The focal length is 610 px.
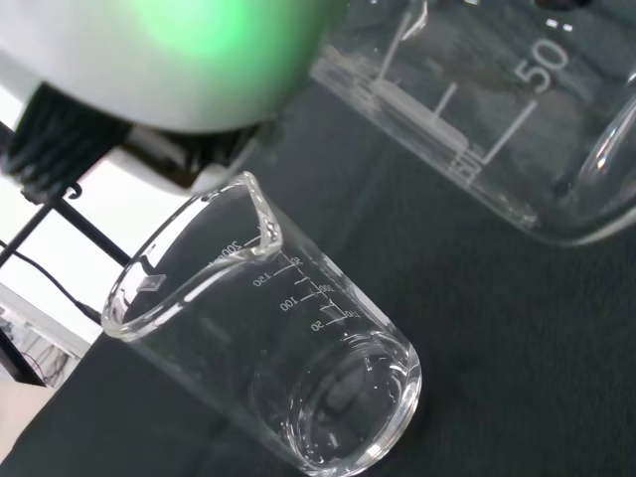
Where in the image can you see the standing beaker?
(288, 358)

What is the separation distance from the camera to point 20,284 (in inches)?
101.67

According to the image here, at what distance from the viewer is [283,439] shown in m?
0.218

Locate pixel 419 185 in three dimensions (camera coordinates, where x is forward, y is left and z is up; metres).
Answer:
(0.324, -0.053, 0.029)

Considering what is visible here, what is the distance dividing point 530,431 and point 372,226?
0.161 metres

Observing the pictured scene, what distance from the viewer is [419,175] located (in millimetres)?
330

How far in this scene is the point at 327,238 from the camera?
350mm

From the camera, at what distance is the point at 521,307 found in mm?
219

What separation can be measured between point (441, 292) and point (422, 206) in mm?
67

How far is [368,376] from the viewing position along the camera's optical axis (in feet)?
0.755

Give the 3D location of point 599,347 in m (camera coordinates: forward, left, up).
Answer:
(0.188, -0.085, -0.033)

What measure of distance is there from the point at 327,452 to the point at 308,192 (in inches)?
8.65

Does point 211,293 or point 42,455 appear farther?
point 42,455

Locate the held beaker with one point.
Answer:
(498, 110)

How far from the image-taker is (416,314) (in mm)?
253

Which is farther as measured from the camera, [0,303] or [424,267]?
[0,303]

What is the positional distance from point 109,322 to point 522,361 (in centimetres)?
13.3

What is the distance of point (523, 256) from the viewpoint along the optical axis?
0.236 metres

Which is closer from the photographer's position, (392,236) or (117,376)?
(392,236)
